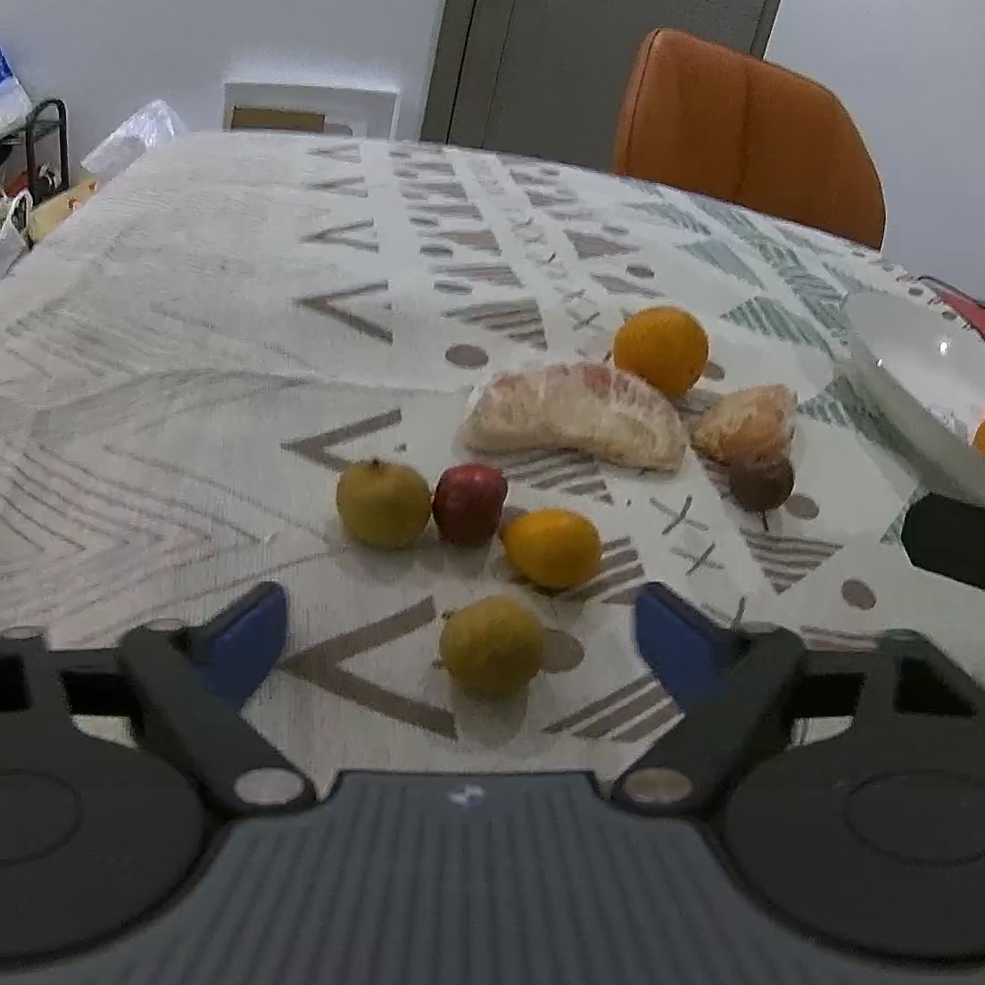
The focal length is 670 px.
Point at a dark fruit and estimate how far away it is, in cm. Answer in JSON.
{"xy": [469, 498], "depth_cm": 19.7}
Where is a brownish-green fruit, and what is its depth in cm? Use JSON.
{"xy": [384, 501], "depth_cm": 18.9}
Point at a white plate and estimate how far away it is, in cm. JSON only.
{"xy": [930, 373], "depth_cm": 37.6}
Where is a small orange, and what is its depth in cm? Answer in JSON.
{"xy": [662, 344], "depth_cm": 27.0}
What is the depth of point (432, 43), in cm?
150.3
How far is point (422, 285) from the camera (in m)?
0.32
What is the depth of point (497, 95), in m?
1.61
